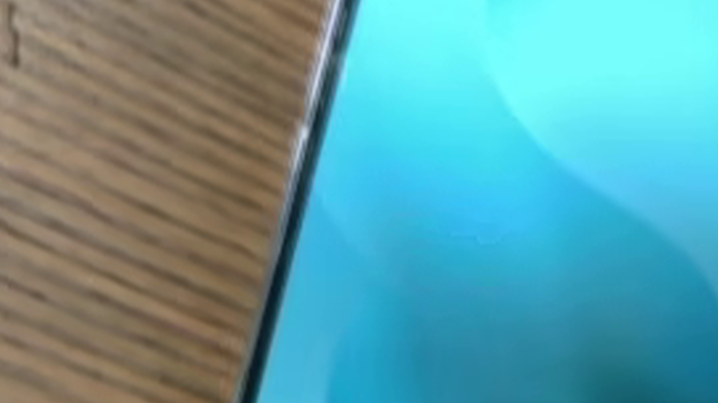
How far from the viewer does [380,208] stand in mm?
101

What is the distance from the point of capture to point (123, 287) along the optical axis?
0.106 meters

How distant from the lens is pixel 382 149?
101mm

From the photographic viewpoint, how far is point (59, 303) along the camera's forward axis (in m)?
0.106

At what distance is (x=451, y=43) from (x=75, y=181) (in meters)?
0.046

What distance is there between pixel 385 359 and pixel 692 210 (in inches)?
1.64

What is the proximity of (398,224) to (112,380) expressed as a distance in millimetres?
39

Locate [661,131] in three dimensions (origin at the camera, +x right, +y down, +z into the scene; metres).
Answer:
(0.037, -0.009, 0.101)

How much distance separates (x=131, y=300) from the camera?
106mm

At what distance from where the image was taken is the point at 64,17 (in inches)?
4.15

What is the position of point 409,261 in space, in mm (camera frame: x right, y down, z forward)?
(6, 7, 101)

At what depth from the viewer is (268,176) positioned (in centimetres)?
10.6

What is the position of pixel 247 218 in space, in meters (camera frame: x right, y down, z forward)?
(-0.013, 0.002, 0.106)

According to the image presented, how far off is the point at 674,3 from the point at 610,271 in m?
0.033

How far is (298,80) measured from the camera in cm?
10.6

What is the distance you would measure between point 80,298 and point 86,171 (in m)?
0.015

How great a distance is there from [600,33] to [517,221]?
24 mm

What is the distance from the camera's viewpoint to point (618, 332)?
0.101 meters
